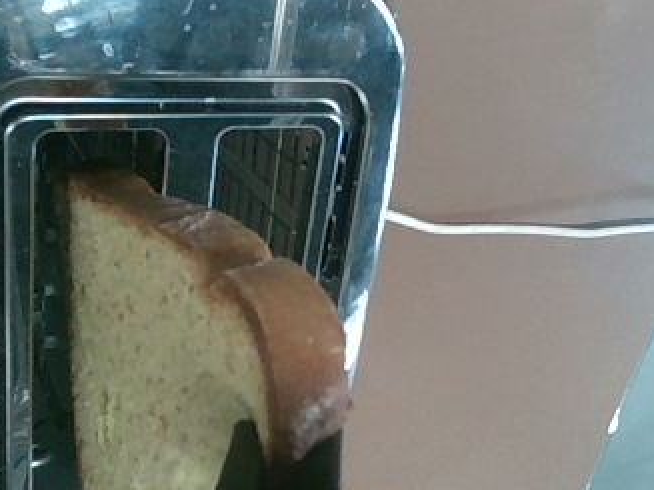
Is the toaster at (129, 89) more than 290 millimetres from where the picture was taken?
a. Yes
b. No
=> b.
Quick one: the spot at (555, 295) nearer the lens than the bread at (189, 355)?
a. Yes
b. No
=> b.
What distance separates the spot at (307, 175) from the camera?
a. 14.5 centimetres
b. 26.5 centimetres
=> b.
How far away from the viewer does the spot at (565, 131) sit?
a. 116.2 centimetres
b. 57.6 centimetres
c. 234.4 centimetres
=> b.
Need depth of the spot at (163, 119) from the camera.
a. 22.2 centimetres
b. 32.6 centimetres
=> a.
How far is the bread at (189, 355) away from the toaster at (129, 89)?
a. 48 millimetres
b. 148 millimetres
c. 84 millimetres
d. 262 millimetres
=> c.
